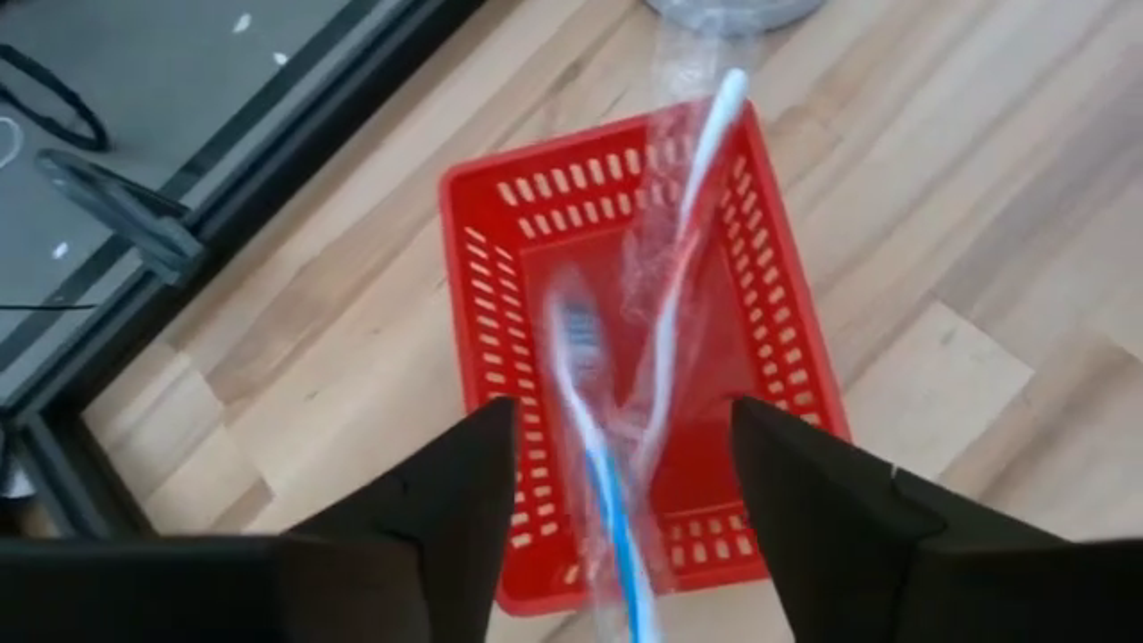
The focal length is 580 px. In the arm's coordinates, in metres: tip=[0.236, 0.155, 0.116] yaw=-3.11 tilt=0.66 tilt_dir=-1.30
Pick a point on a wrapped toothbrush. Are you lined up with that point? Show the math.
Wrapped toothbrush: pixel (599, 447)
Spot straight below the gripper: (656, 456)
Gap right in the image: about -0.018 m
Gap up in the image: about 0.003 m
Image right, in the arm's axes = (cos(yaw), sin(yaw)) = (cos(-3.11), sin(-3.11)) = (-1.000, -0.032)
Image up, in the arm's axes = (-sin(yaw), cos(yaw)) = (0.032, -1.000)
Move = gap right * image right + gap up * image up = -0.018 * (-1.000, -0.032) + 0.003 * (0.032, -1.000) = (0.018, -0.002) m
Goal = tip + move = (0.236, 0.155) + (0.018, -0.002) = (0.254, 0.153) m
Distance to move = sqrt(0.018^2 + (-0.002)^2) = 0.018 m
Lined up (within 0.02 m)? 0.018 < 0.02, so yes
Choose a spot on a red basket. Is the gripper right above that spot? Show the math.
Red basket: pixel (472, 197)
Spot straight below the gripper: (656, 456)
Gap right in the image: about -0.063 m
Gap up in the image: about 0.094 m
Image right, in the arm's axes = (cos(yaw), sin(yaw)) = (cos(-3.11), sin(-3.11)) = (-1.000, -0.032)
Image up, in the arm's axes = (-sin(yaw), cos(yaw)) = (0.032, -1.000)
Move = gap right * image right + gap up * image up = -0.063 * (-1.000, -0.032) + 0.094 * (0.032, -1.000) = (0.066, -0.092) m
Goal = tip + move = (0.236, 0.155) + (0.066, -0.092) = (0.302, 0.063) m
Distance to move = sqrt(0.066^2 + (-0.092)^2) = 0.113 m
Lined up (within 0.02 m)? 0.113 >= 0.02, so no
